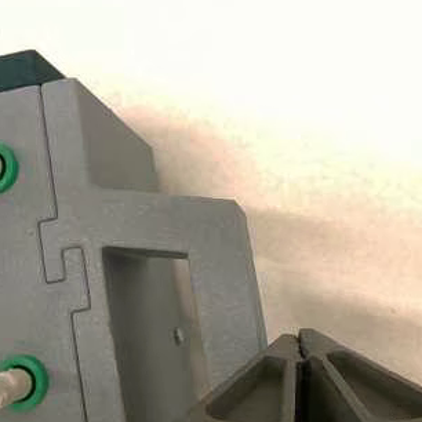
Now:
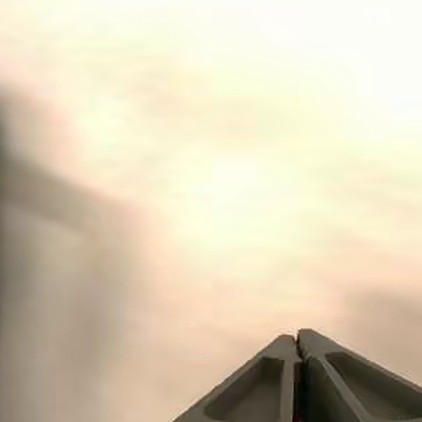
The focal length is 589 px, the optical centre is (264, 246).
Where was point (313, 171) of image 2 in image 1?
hidden
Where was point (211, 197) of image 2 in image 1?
out of view
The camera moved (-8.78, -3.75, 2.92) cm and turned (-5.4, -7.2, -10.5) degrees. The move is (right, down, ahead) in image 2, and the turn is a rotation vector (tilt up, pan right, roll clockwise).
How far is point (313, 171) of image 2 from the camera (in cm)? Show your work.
Match in image 1: hidden, so can't triangulate
Depth by eye ≈ 22.1 cm
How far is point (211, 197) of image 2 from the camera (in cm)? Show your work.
Match in image 1: out of view, so can't triangulate
Depth by eye ≈ 22.9 cm
